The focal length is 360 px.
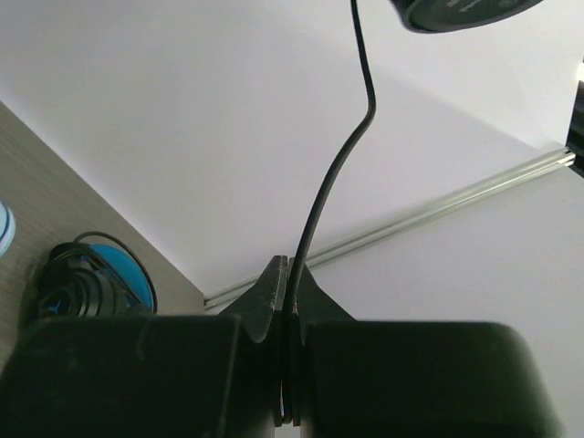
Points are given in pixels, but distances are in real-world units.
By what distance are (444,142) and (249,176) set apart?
1.361 ft

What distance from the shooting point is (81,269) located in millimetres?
418

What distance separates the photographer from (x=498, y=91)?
0.69m

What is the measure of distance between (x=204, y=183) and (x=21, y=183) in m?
0.29

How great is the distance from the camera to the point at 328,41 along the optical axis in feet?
1.86

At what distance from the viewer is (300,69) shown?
0.59 meters

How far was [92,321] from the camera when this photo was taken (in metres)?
0.04

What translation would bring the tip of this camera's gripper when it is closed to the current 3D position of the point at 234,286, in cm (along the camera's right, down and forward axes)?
(-14.9, 15.5, 76.6)

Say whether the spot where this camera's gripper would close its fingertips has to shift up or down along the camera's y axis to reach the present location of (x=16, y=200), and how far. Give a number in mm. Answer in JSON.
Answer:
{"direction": "up", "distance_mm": 42}

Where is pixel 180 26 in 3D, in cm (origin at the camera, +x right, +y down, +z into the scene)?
(-16.2, -27.5, 50.6)

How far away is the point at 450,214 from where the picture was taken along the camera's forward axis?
2.811 feet

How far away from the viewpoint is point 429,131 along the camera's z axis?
0.72 m

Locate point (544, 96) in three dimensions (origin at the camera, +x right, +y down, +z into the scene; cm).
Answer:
(50.6, -24.7, 71.3)

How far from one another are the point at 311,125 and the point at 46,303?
0.49 m

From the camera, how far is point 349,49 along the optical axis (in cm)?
58.3

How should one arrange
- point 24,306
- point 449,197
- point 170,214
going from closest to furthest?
point 24,306, point 170,214, point 449,197

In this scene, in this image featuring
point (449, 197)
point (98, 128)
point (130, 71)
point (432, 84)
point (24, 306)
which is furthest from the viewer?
point (449, 197)

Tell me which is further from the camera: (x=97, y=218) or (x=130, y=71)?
(x=97, y=218)

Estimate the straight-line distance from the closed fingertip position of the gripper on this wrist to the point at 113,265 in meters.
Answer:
0.48

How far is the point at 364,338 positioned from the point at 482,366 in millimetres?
11

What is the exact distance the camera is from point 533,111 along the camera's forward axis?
73.3 cm

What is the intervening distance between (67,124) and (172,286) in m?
0.37

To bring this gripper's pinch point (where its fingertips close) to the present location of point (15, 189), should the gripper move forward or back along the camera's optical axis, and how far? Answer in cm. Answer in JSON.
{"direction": "forward", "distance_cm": 31.6}

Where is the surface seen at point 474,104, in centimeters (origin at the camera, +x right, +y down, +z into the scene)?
(35.7, -22.5, 69.8)

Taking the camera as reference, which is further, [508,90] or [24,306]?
[508,90]

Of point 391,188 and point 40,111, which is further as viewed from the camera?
point 391,188

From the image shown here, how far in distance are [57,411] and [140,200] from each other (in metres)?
0.71
